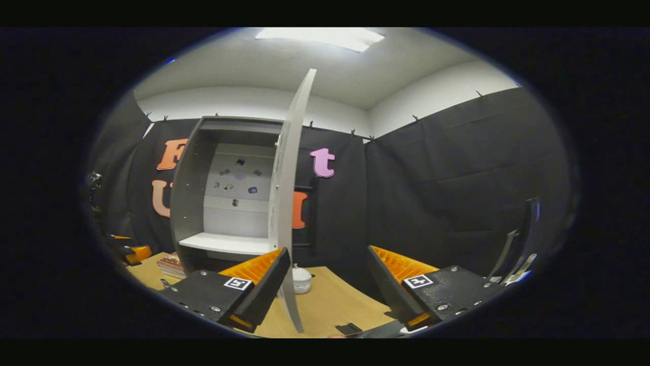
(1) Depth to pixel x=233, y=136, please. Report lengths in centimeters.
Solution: 24.2
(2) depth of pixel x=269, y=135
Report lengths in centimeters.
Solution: 24.6
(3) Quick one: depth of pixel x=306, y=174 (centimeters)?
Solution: 45.7
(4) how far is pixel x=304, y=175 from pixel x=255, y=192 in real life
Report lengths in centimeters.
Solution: 18.4
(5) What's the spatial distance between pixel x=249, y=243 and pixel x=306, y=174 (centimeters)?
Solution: 27.8
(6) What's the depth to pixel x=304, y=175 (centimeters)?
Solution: 45.5
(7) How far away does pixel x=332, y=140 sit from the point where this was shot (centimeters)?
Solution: 51.6
